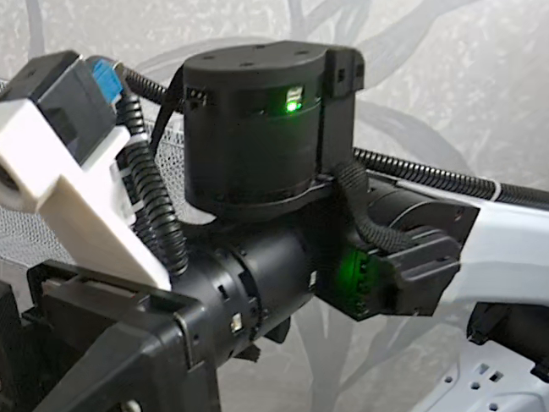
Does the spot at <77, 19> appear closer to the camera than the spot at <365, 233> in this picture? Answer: no
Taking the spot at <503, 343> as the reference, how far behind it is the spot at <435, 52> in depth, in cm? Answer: 21.2
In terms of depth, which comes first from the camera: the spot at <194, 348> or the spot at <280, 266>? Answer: spot at <194, 348>
